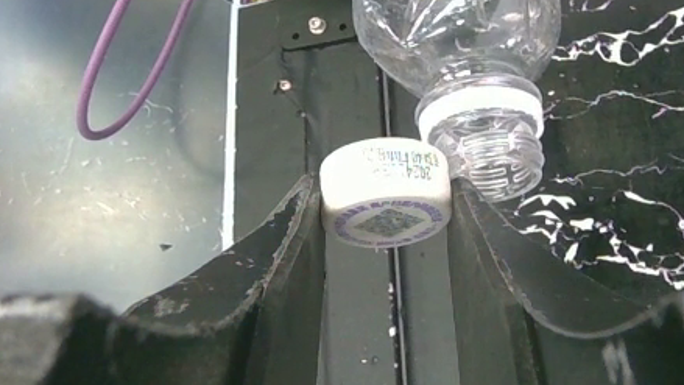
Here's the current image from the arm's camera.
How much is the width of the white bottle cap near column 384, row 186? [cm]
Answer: 2.7
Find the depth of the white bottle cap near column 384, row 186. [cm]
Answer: 12.4
